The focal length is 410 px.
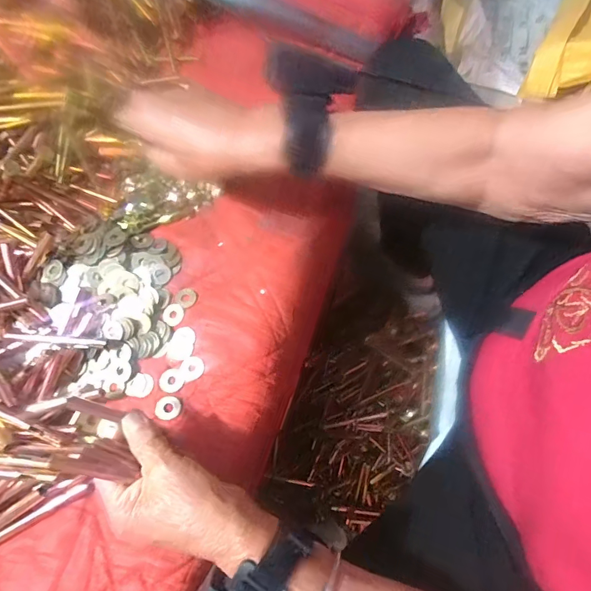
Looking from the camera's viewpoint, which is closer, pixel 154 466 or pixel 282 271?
pixel 154 466

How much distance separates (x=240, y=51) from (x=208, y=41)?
4.6 cm

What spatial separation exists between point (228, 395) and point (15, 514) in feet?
0.641

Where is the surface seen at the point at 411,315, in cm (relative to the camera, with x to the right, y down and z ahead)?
(23.5, 4.3, 79.3)

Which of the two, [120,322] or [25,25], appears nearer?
[120,322]

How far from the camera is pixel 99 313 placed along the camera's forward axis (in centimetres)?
41.1

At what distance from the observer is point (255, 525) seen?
10.43 inches

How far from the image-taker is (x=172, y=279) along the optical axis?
43.3 cm

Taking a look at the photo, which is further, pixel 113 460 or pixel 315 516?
pixel 315 516

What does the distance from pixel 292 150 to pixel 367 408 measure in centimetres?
45.2

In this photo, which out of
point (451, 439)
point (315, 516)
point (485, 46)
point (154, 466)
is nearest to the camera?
point (154, 466)

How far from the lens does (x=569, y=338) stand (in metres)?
0.251

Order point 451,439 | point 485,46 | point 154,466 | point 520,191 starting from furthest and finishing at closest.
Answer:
point 485,46, point 451,439, point 520,191, point 154,466

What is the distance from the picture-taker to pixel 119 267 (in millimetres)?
420

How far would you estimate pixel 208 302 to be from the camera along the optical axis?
416mm

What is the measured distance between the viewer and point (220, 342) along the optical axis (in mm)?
398

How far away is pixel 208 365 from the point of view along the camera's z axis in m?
0.393

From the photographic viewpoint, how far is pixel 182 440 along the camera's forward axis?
366mm

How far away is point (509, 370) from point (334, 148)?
241mm

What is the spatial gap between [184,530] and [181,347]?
177 mm

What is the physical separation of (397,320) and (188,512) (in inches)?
23.98

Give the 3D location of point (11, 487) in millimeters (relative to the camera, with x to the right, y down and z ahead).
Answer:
(-235, 163, 351)

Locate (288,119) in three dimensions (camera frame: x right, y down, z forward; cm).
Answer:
(-0.4, -13.3, 32.2)
